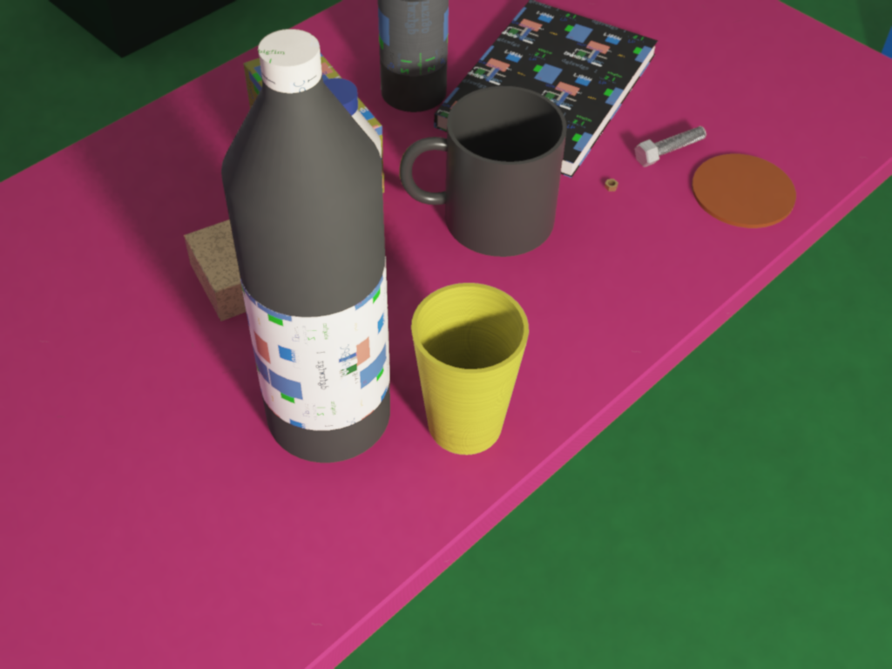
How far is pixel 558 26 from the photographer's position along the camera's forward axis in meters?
1.062

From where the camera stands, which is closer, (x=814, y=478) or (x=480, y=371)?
(x=480, y=371)

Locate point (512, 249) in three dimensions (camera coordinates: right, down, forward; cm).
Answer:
(5.3, -6.7, 89.0)

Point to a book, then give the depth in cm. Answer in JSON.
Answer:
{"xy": [562, 70], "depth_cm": 102.0}

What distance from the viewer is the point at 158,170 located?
952 millimetres

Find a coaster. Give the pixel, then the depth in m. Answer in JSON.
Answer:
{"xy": [744, 191], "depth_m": 0.942}

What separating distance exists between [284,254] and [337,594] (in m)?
0.231

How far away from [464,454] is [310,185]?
0.867 ft

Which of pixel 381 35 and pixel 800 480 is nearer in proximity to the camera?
pixel 381 35

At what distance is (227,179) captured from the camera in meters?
0.603

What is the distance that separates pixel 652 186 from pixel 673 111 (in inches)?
4.06

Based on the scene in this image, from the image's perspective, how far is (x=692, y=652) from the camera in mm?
1514

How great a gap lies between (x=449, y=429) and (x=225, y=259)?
226mm

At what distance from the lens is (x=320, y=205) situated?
1.929ft

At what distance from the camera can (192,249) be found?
848 millimetres

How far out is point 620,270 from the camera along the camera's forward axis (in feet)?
2.913

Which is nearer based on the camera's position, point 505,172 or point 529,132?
point 505,172

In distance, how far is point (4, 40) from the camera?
2333 mm

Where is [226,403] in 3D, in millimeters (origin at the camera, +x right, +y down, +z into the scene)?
(-157, 49, 800)
